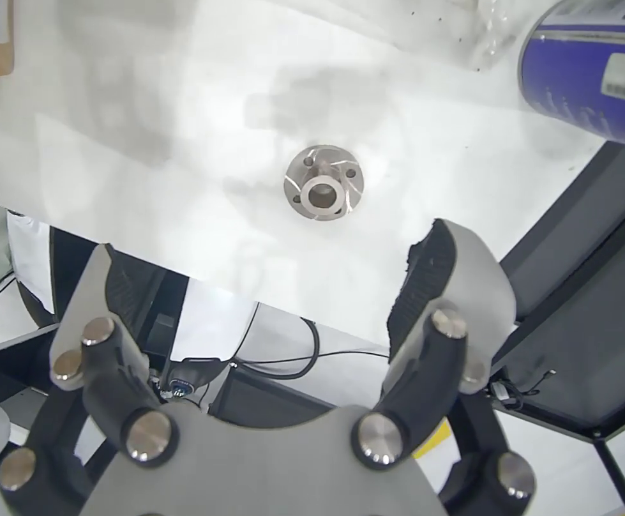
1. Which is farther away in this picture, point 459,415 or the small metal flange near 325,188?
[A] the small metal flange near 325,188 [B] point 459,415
[A]
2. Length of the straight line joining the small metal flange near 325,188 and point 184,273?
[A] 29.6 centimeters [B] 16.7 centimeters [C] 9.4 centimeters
[B]
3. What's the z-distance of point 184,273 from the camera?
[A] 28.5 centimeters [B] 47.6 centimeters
[A]
